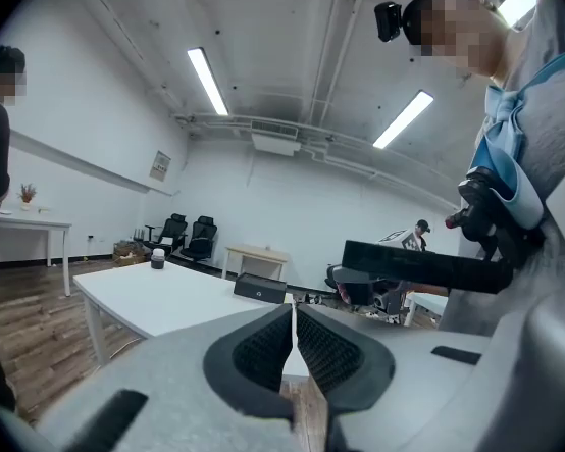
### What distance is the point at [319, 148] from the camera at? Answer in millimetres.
2835

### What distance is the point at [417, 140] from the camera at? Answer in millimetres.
2435

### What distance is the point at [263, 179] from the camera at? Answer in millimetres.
3393

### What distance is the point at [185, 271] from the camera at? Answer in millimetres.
818

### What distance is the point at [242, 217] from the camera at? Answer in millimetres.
3334

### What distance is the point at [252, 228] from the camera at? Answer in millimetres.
3314

